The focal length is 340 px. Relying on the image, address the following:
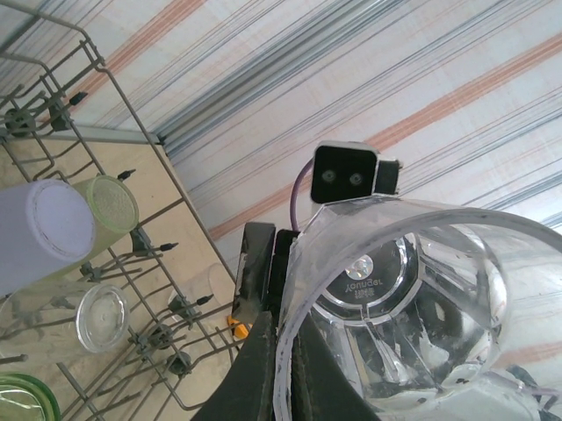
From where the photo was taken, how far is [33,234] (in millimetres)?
210

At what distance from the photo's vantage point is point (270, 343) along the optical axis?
0.073m

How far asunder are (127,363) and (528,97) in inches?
31.34

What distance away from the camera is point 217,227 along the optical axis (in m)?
0.825

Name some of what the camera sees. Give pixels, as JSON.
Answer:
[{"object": "clear cup", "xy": [413, 299]}]

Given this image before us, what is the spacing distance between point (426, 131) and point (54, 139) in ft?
2.164

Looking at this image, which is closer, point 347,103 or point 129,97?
point 129,97

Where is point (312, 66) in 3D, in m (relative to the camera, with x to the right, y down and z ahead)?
(0.073, -0.299, 0.718)

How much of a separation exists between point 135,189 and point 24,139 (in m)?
0.208

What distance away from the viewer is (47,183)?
0.232 meters

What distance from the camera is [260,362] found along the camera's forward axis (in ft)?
0.213

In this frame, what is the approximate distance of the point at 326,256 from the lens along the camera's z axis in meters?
0.089

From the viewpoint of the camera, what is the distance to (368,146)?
8.98 inches

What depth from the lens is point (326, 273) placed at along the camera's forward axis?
0.258 feet

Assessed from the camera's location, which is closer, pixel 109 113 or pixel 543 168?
pixel 109 113

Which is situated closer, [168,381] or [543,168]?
[168,381]

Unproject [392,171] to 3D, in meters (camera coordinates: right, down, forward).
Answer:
(0.078, -0.025, 0.231)

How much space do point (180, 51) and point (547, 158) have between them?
691mm
